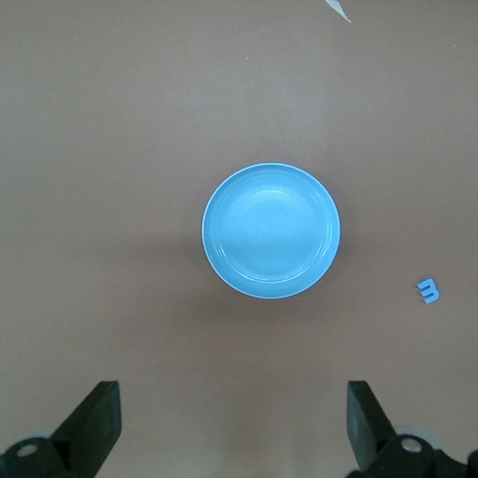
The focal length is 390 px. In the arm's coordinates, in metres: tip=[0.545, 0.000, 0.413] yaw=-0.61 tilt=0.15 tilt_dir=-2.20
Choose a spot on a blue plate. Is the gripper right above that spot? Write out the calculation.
Blue plate: pixel (270, 218)
Where the gripper would land: (252, 219)
Gap right in the picture ≈ 0.025 m
Gap up in the picture ≈ 0.001 m
Picture right, in the arm's axes = (cos(yaw), sin(yaw)) = (cos(-0.61), sin(-0.61)) = (0.820, -0.573)
Picture up, in the arm's axes = (-sin(yaw), cos(yaw)) = (0.573, 0.820)
Move = gap right × picture right + gap up × picture up = 0.025 × (0.820, -0.573) + 0.001 × (0.573, 0.820) = (0.021, -0.014) m
New position = tip + move = (0.545, 0.000) + (0.021, -0.014) = (0.566, -0.014) m
Length of the move = √(0.021² + (-0.014)²) = 0.025 m
Lined up (within 0.02 m)? 0.025 ≥ 0.02, so no
